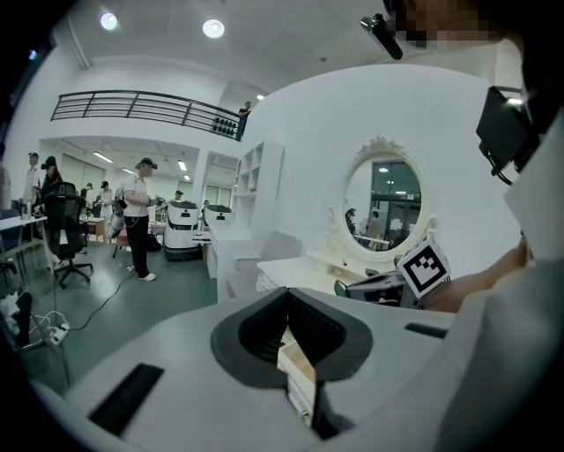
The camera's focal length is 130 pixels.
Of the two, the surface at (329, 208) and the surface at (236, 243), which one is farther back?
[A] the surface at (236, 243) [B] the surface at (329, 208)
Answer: A
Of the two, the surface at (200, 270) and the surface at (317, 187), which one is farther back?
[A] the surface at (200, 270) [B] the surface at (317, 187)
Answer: A
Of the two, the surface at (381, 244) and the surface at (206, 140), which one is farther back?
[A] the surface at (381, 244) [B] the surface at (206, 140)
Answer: B
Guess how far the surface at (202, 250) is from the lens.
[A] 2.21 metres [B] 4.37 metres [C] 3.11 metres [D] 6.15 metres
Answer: A
